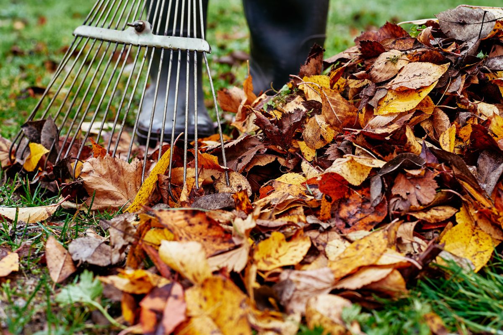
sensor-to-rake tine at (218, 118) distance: 88.0 cm
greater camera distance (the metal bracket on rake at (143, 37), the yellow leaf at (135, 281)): the metal bracket on rake
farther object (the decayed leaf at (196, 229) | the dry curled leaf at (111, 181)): the dry curled leaf
